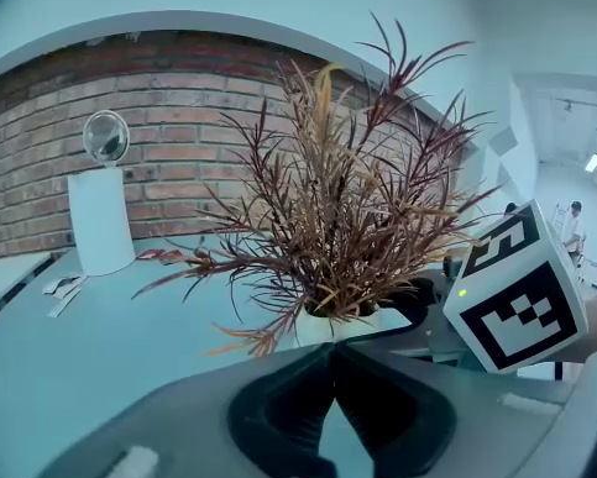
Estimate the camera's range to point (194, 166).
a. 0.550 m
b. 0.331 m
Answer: a.
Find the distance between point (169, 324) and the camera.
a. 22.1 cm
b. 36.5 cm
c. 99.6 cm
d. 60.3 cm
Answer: a.
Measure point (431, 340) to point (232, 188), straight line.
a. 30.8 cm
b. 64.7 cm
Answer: b.
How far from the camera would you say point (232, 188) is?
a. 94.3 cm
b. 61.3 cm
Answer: b.
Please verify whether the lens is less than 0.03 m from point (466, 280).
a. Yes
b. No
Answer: b.
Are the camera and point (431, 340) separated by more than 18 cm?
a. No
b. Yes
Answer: a.
